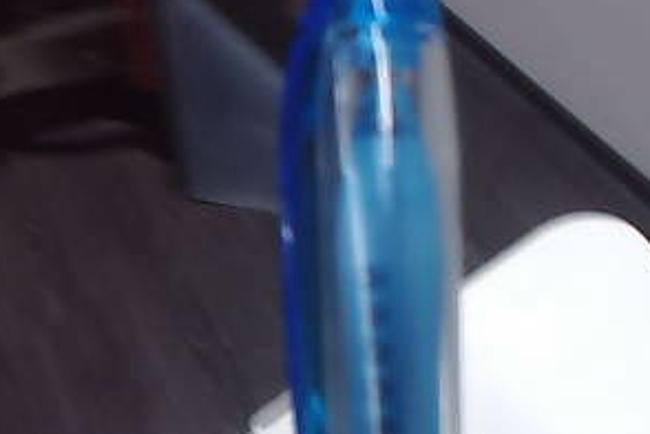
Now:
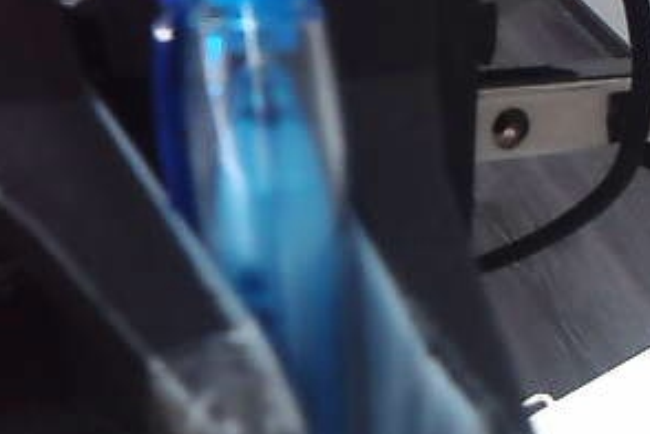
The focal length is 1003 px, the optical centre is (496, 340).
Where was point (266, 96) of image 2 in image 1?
moved
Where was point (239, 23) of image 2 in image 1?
moved
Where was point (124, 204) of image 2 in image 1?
moved
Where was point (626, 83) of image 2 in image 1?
moved
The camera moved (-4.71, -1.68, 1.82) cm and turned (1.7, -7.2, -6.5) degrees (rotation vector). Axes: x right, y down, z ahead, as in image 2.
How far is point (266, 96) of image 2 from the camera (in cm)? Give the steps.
Same point in image 1: it moved, so can't triangulate
Depth ≈ 9.4 cm
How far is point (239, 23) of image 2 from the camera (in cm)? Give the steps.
Same point in image 1: it moved, so can't triangulate
Depth ≈ 9.5 cm
